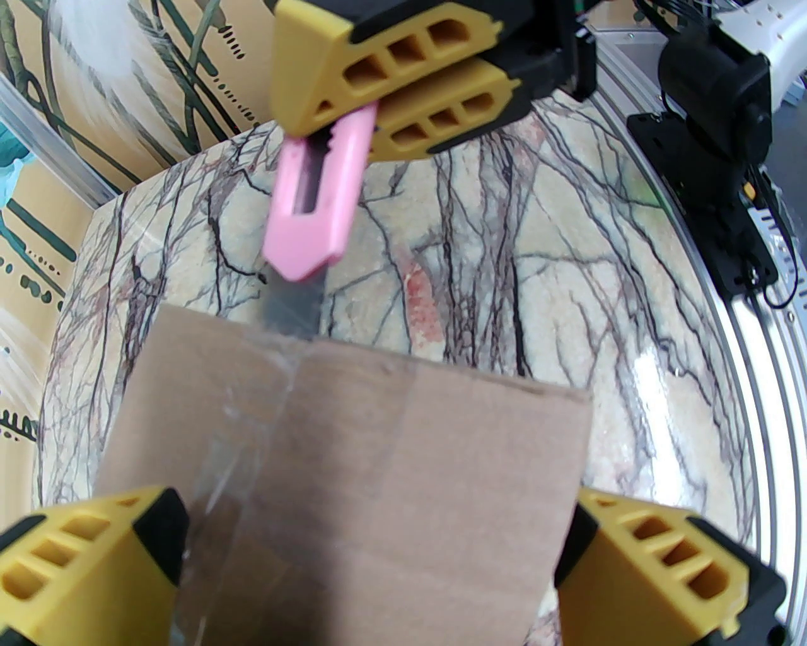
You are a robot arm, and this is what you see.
the taped cardboard box at pixel <353, 455> height off gripper centerline, wrist view (inches; use signs: + is up) = 0.7
the pink box cutter at pixel <309, 202> ahead of fingertips along the tool axis (inches) = 2.0
lateral correction for the taped cardboard box at pixel <353, 455> (inches; use signs: + is left) = -0.1
the pink box cutter at pixel <309, 202> sideways distance from gripper (inches; positive means left) = 0.3
